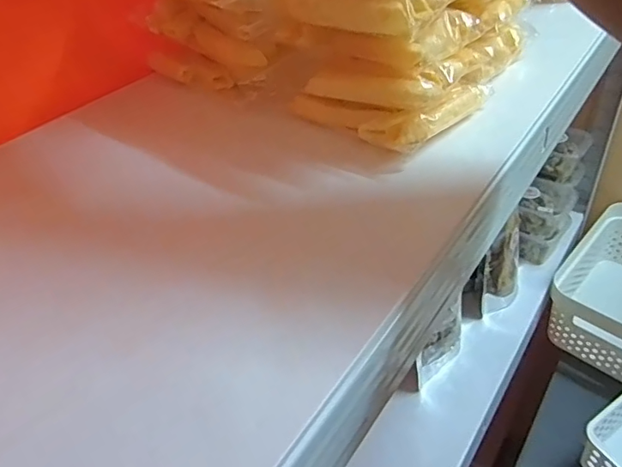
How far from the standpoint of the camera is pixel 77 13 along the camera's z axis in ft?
1.165

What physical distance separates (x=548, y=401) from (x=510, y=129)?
519 mm

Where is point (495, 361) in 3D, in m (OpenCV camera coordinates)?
(0.239, 0.164, 0.616)

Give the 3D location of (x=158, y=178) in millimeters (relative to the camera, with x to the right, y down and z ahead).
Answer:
(-89, -33, 296)

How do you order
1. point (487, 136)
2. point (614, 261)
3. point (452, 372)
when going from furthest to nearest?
point (614, 261) > point (452, 372) > point (487, 136)

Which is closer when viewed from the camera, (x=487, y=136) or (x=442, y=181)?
(x=442, y=181)

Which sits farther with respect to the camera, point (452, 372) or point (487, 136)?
point (452, 372)

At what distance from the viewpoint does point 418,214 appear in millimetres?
248

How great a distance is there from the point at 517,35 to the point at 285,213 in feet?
0.742

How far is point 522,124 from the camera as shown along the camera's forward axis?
0.294m

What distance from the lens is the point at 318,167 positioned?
0.278 metres

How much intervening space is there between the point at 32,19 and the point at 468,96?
29.5 cm

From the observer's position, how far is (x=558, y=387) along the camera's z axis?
679 mm

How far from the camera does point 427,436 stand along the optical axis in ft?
1.842

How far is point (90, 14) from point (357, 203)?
0.828ft

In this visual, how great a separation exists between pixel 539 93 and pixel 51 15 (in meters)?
0.342

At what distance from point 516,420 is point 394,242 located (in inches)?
36.19

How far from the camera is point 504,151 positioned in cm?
27.2

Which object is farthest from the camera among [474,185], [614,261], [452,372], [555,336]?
[614,261]

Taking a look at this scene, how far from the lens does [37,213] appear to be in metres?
0.282

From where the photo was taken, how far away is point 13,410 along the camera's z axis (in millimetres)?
194

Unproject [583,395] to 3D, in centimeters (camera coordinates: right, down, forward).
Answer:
(38.4, 22.6, 66.5)

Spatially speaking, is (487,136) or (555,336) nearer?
(487,136)
